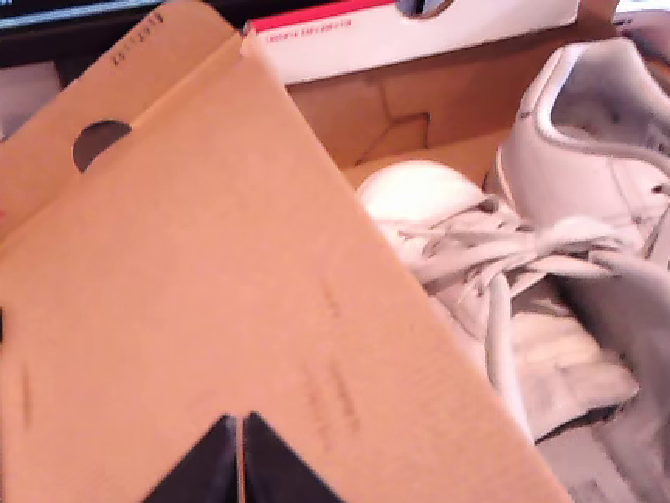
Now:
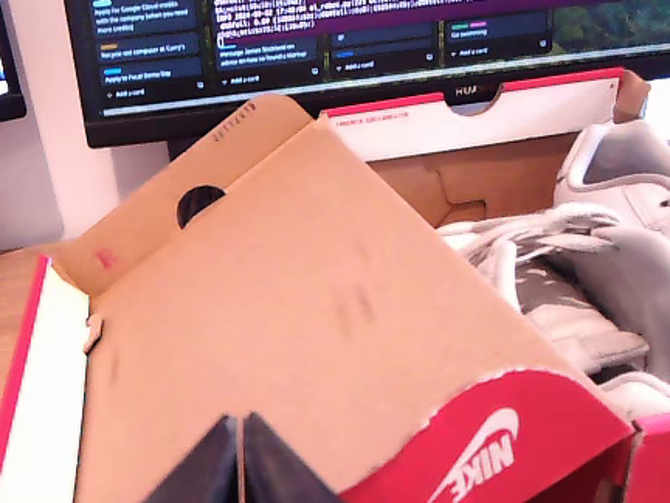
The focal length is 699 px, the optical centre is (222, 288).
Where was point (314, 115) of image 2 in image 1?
[237, 25]
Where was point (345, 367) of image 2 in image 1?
hidden
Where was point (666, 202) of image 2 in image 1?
[659, 188]
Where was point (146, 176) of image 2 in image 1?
[23, 72]
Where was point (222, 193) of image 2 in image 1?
[129, 128]
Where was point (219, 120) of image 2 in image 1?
[118, 35]
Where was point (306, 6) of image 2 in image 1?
out of view
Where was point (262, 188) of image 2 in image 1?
[183, 141]
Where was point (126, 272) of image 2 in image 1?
[19, 231]
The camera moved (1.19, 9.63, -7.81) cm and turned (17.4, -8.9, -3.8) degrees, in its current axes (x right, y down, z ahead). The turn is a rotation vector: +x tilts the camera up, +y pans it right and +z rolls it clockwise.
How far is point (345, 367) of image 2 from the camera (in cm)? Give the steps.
Same point in image 1: hidden, so can't triangulate
Depth by eye: about 25.4 cm
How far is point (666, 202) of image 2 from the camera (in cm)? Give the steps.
Same point in image 1: (659, 188)
Lens distortion: small
With the camera's turn undone = (659, 188) rotated by (-17.4, 8.9, 3.8) degrees = (833, 440)
Shift in y = 440 - 202 = 238 px
Pixels from centre = 440 - 288 = 152 px
Depth = (focal length * move down - pixels from centre * move ahead) / shift = (699 * 9.63 - 152 * (-7.81)) / 238 = (6731.37 - (-1187.12)) / 238 = 7918.49 / 238 = 33.3 cm
